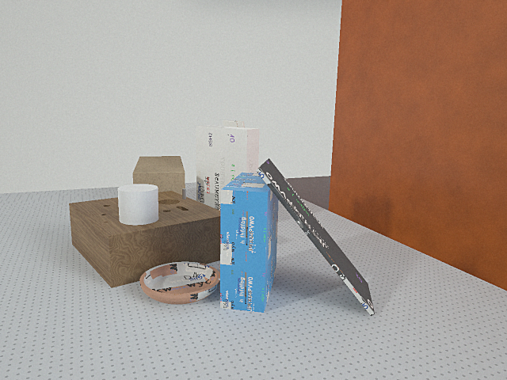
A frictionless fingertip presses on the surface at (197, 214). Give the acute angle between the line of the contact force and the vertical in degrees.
0 degrees
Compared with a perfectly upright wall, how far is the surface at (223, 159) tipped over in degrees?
0 degrees
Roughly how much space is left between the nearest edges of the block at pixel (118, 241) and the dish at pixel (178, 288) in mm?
4 millimetres
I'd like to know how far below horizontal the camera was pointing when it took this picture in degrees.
12 degrees
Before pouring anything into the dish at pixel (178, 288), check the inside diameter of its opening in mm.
86 millimetres
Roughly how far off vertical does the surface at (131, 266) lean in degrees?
0 degrees
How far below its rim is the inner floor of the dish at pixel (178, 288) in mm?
14 millimetres
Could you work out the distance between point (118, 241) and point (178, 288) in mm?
91 millimetres
